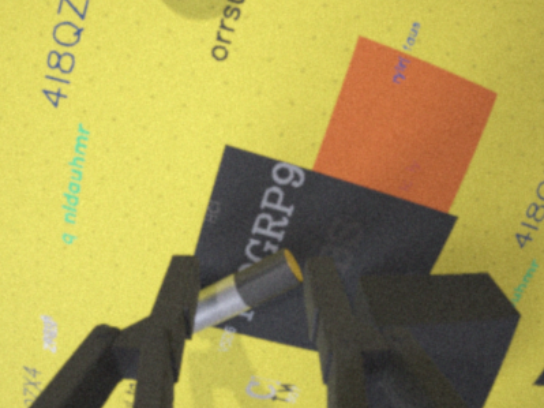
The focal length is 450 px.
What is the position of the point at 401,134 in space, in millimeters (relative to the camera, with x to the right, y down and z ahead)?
(45, -24, 149)

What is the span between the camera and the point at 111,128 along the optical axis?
146 millimetres

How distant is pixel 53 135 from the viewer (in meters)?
0.146

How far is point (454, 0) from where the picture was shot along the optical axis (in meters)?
0.131

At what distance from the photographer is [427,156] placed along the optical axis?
6.00 inches

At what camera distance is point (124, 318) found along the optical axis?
17.7 centimetres

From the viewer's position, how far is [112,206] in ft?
0.516

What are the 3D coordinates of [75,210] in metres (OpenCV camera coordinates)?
(-0.074, 0.003, 0.158)

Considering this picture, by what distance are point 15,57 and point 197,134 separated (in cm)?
7.3

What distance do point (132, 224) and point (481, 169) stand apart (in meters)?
0.132

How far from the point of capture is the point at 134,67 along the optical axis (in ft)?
0.454

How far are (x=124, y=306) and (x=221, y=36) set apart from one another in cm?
11.4

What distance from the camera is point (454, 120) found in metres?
0.147

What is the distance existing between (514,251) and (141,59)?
0.164m

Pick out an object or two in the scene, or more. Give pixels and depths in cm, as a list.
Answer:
- battery (247, 289): 15.6 cm
